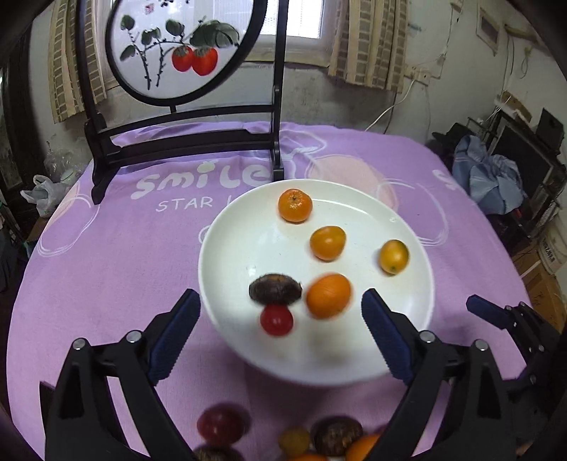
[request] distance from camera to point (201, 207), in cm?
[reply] 28.4 cm.
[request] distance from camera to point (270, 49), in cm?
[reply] 65.7 cm.
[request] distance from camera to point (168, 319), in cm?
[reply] 7.9 cm.
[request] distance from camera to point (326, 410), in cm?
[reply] 14.2 cm.
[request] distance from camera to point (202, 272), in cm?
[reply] 19.0 cm.
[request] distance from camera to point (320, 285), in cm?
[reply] 18.0 cm.
